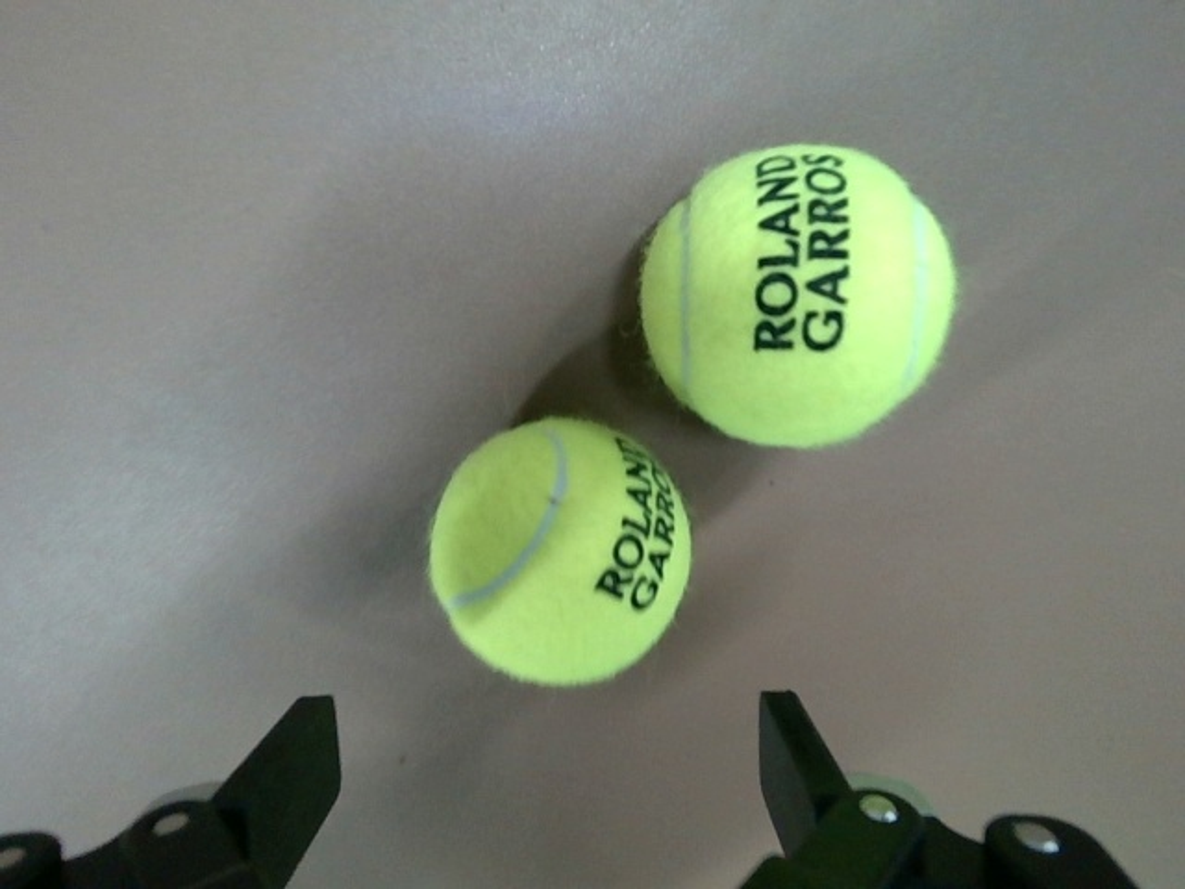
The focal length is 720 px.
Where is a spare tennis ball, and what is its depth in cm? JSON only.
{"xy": [800, 295], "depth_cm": 14.1}
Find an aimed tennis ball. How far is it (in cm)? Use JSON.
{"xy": [560, 549], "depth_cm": 16.3}
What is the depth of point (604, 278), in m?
0.199
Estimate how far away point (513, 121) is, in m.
0.183
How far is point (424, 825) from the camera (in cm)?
27.2
